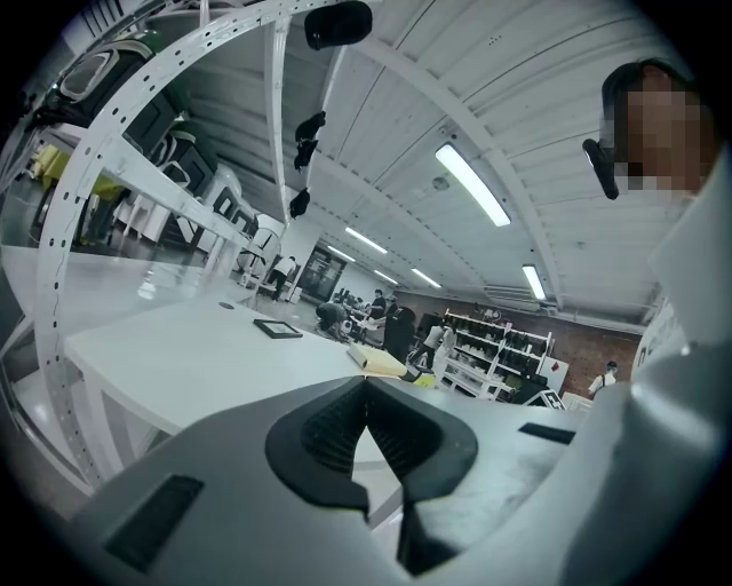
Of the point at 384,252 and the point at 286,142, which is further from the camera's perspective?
the point at 384,252

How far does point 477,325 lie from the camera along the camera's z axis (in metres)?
3.89

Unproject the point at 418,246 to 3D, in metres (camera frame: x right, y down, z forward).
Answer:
(1.302, -1.110, 3.991)

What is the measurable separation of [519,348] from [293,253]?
232.14 inches

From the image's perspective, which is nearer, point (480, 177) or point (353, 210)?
point (480, 177)

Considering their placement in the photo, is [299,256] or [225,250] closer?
[225,250]

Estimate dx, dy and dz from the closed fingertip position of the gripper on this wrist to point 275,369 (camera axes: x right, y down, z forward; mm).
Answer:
(-203, 115, 227)

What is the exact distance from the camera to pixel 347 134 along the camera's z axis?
5.896 feet

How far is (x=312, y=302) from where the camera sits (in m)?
4.51

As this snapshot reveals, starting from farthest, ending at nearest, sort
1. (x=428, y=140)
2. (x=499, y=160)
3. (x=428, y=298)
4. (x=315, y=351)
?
(x=428, y=298), (x=428, y=140), (x=499, y=160), (x=315, y=351)

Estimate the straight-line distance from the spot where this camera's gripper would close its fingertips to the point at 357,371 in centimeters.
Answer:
47.5

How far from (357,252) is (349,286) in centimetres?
96.6

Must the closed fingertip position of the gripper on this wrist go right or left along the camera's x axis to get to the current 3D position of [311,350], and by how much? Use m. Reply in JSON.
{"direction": "left", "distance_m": 0.181}

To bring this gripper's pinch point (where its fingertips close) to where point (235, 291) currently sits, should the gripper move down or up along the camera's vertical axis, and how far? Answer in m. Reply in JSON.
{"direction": "up", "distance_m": 0.064}

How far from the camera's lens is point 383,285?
4878 mm

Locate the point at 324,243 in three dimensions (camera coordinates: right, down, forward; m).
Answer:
(-1.106, -1.375, 4.637)

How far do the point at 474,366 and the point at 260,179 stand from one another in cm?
486.8

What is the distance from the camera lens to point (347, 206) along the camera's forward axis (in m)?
3.63

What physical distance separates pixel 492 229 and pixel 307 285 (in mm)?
4288

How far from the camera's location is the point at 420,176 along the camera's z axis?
2064mm

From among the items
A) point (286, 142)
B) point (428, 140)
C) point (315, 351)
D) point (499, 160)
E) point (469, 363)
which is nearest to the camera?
point (315, 351)

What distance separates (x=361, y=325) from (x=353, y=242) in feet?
7.99

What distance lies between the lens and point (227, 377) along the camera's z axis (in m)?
0.23

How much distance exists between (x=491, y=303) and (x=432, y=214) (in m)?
3.05

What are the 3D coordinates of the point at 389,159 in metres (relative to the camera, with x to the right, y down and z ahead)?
(0.345, -1.811, 1.998)

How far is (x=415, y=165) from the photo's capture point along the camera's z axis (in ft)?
6.26

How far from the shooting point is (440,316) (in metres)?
4.77
